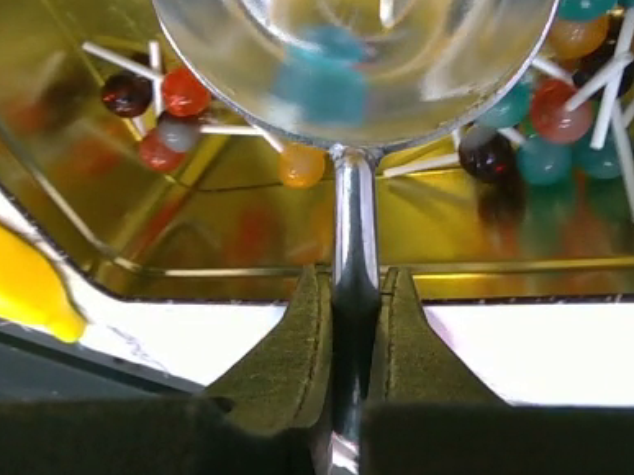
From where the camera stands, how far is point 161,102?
7.21 inches

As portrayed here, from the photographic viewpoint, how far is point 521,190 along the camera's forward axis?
0.155 meters

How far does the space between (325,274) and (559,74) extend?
69 mm

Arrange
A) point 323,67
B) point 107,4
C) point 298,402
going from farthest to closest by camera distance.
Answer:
point 107,4
point 323,67
point 298,402

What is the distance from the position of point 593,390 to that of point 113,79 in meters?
0.206

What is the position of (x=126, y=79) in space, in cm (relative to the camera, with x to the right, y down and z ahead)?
(-5.2, -4.4, 18.2)

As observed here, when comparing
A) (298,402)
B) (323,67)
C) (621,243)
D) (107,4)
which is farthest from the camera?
(107,4)

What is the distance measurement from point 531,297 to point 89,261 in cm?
12.3

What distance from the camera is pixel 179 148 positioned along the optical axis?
0.187m

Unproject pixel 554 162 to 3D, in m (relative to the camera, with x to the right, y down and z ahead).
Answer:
(0.057, -0.018, 0.149)

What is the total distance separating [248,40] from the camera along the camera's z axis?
0.097m

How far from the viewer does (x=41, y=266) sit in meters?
0.307

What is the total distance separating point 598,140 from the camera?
142 millimetres

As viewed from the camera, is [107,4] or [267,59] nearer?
[267,59]

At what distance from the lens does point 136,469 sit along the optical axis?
0.034 metres

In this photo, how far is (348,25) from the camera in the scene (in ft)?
0.317

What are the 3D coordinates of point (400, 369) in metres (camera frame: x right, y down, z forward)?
(0.011, 0.017, 0.085)

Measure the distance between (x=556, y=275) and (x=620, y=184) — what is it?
0.028 m

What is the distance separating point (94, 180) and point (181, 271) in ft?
0.122

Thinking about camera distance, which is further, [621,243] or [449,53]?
[621,243]

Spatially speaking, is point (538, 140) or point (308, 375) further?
point (538, 140)

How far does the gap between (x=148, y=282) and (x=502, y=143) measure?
0.348 ft

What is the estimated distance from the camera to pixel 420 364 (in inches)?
3.44
